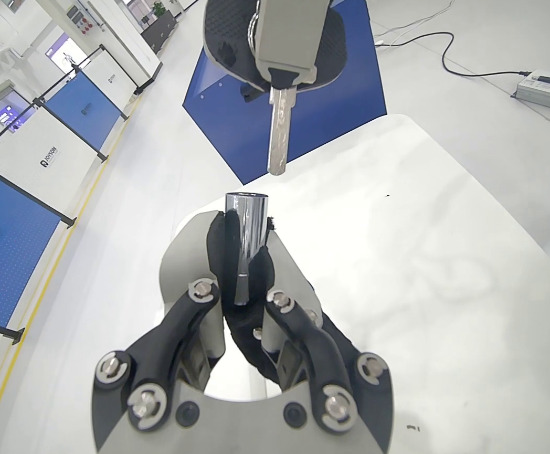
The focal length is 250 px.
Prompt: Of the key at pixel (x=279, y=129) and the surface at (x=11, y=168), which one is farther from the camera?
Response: surface at (x=11, y=168)

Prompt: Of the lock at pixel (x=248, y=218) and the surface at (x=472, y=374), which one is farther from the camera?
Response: surface at (x=472, y=374)

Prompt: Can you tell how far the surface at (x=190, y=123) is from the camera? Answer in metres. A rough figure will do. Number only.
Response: 2.81

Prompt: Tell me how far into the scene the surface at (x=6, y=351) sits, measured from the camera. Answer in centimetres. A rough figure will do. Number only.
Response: 188

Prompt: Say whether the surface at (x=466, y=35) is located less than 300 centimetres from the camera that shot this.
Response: Yes

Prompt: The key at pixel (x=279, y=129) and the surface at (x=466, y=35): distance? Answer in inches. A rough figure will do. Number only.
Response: 86

